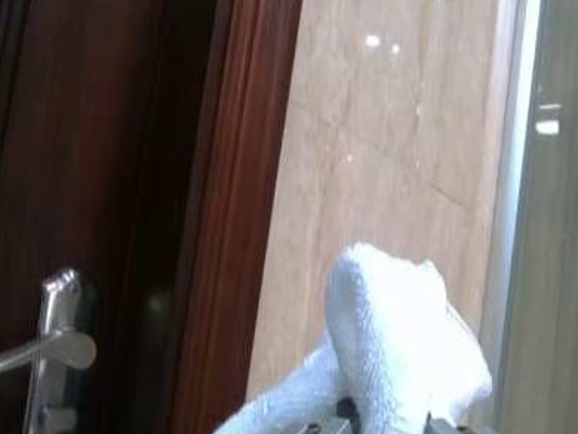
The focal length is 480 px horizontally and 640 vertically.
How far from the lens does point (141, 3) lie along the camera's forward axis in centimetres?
50.7

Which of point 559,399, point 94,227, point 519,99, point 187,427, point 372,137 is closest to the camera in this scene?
point 187,427

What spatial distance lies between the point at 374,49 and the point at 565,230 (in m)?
0.433

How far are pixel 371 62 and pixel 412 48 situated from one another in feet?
0.291

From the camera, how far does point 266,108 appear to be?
0.465 m

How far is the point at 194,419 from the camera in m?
0.428

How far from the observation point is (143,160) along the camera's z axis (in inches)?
19.89

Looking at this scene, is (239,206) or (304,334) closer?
(239,206)

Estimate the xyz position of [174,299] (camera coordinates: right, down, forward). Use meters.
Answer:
(-0.098, 0.055, 0.442)

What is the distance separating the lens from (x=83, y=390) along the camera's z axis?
0.471 metres

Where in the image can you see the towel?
(397,345)

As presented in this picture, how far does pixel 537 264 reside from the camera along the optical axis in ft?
2.558

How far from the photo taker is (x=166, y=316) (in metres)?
0.445

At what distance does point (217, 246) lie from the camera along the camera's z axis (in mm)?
439

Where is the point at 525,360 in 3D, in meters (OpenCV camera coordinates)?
(0.405, 0.184, 0.769)

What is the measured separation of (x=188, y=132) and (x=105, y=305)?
0.149 m

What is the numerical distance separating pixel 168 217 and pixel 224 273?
0.224 ft

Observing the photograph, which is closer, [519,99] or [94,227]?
[94,227]
